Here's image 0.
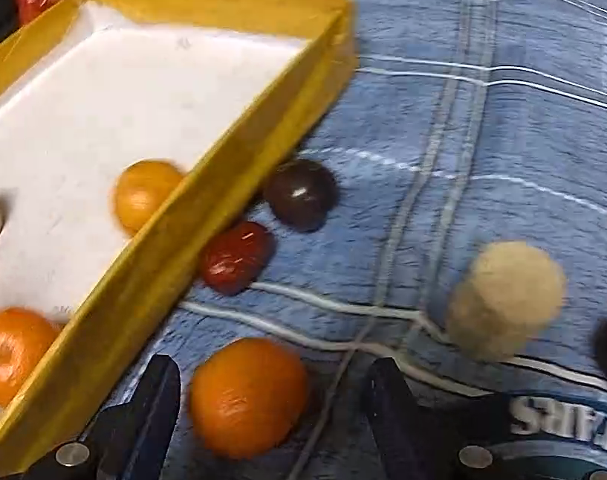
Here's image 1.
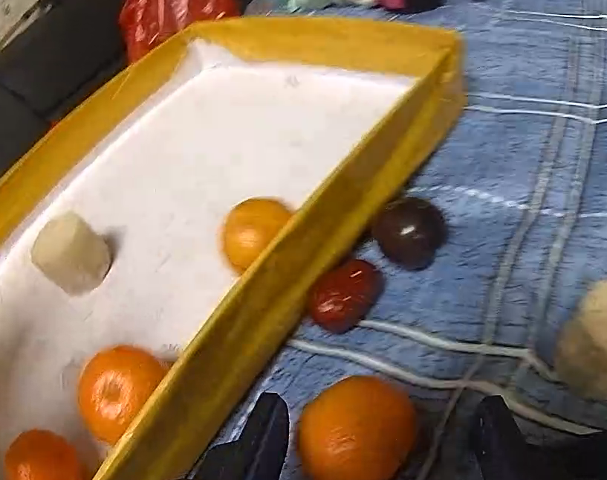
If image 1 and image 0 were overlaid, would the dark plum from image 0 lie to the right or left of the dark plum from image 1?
left
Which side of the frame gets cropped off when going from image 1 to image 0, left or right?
left
